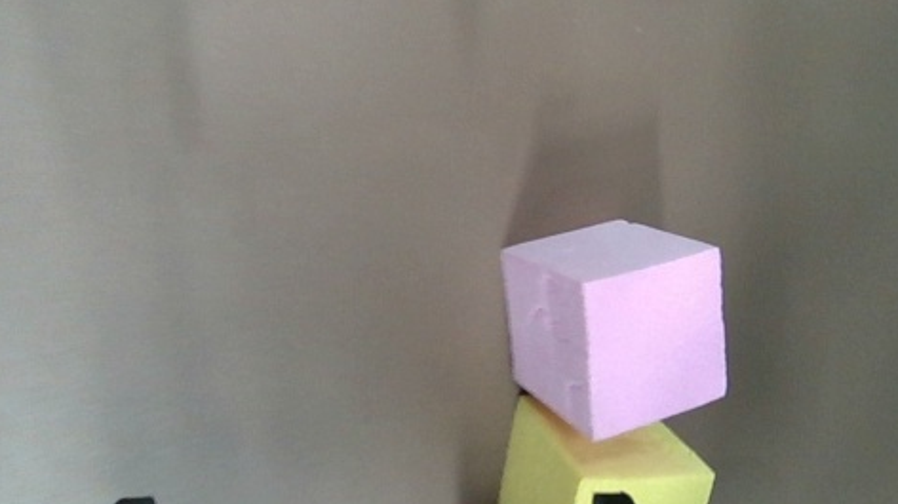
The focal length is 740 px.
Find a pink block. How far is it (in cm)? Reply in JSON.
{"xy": [617, 328], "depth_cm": 25.0}
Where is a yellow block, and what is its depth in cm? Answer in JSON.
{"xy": [558, 468], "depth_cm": 28.4}
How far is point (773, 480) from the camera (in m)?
0.419
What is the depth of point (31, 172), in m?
0.222
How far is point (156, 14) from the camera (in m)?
0.223
